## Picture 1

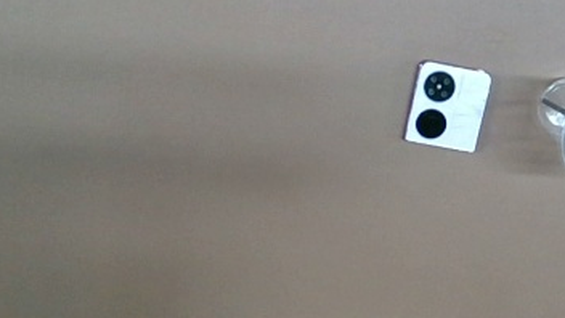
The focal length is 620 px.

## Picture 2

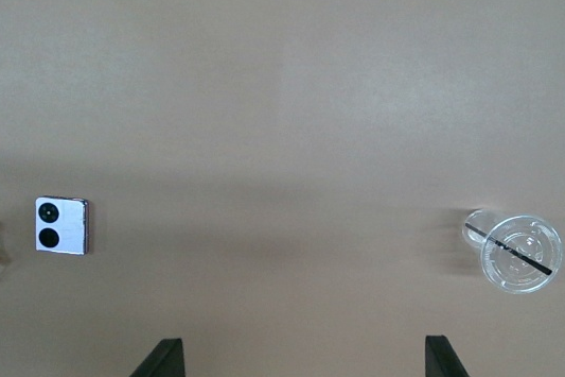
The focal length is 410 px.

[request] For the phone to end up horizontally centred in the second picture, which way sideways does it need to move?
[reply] right
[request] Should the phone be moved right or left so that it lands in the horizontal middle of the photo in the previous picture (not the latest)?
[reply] left
